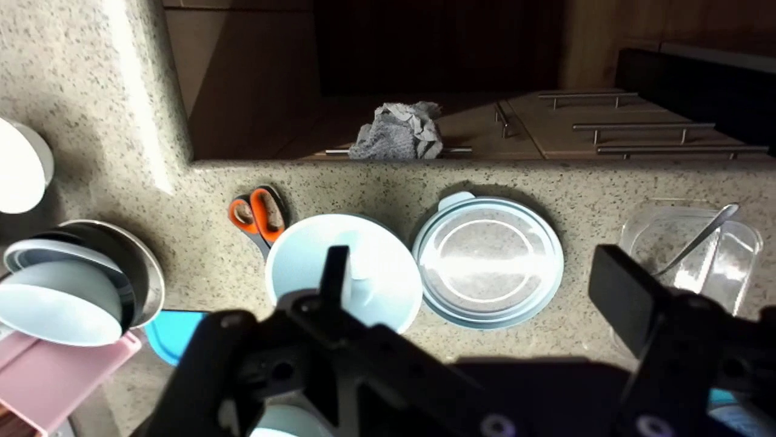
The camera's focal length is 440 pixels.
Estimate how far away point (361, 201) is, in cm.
55.6
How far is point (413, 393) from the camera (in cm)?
7.8
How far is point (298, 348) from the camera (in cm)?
11.2
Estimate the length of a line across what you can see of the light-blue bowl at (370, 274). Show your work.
True size ≈ 17.7 cm
Edge pixels: (269, 251), (422, 284)
Size in the image = sqrt((422 - 269)^2 + (284 - 251)^2) = 157 px
